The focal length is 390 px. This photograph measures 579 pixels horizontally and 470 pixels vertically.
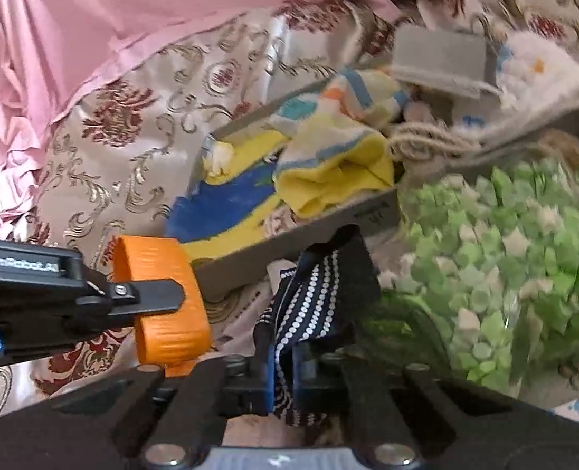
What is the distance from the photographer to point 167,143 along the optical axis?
504 millimetres

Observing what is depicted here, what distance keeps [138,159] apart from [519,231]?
469mm

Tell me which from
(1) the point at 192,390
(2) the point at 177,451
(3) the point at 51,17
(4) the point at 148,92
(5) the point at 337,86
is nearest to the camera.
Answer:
(2) the point at 177,451

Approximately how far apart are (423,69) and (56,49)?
0.891 metres

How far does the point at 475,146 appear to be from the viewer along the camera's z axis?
0.223 meters

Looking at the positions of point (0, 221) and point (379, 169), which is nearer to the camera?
point (379, 169)

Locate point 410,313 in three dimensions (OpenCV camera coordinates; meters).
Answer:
(0.049, 0.032, 0.151)

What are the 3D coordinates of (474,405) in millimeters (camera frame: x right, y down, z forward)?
(39, 35, 69)

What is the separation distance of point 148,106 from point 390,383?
572 mm

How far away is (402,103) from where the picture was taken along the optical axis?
0.284 m

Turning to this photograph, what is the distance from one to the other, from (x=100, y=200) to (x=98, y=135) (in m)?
0.151

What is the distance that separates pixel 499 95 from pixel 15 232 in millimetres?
671

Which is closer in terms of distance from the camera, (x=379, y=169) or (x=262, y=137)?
(x=379, y=169)

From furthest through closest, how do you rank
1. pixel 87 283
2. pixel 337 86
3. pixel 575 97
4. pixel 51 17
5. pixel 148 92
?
pixel 51 17
pixel 148 92
pixel 337 86
pixel 575 97
pixel 87 283

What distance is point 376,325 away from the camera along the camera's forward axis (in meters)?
0.161

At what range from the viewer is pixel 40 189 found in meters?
0.567

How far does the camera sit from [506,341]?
0.419 ft

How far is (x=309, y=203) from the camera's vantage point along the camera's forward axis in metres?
0.281

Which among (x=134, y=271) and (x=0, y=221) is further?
(x=0, y=221)

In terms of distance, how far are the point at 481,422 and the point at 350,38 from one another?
54.8 cm

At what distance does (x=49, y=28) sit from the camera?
73.1cm

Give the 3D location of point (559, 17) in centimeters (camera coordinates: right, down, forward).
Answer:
(25.3, -20.6, 25.8)

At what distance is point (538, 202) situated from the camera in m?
0.158
